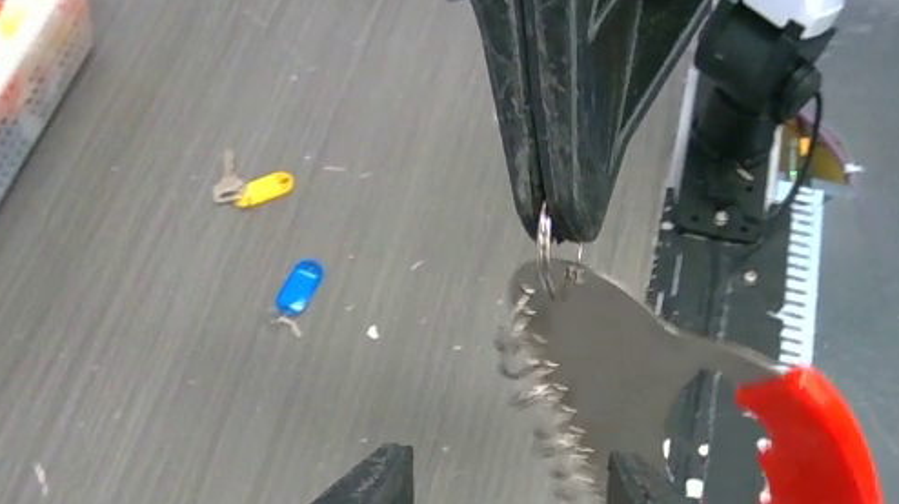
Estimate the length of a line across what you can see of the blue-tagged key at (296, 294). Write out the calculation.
Actual span: about 4.6 cm
Opposite edges: (284, 315), (314, 263)
Apparent span = sqrt((314 - 284)^2 + (315 - 263)^2) = 60 px
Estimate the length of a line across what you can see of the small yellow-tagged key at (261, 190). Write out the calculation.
Actual span: about 4.5 cm
Opposite edges: (239, 199), (293, 178)
Apparent span = sqrt((293 - 239)^2 + (199 - 178)^2) = 58 px
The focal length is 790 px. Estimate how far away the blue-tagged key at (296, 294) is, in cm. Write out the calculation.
Depth = focal length * actual span / apparent span = 790 * 4.6 / 60 = 60.6 cm
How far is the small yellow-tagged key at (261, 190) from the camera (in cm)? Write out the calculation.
Depth = focal length * actual span / apparent span = 790 * 4.5 / 58 = 61.3 cm
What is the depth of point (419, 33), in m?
0.703
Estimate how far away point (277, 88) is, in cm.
66.8
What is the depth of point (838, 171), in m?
0.660
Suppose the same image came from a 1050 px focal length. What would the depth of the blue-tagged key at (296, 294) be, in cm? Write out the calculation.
Depth = focal length * actual span / apparent span = 1050 * 4.6 / 60 = 80.5 cm
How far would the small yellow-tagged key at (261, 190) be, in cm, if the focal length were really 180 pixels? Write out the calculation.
Depth = focal length * actual span / apparent span = 180 * 4.5 / 58 = 14.0 cm
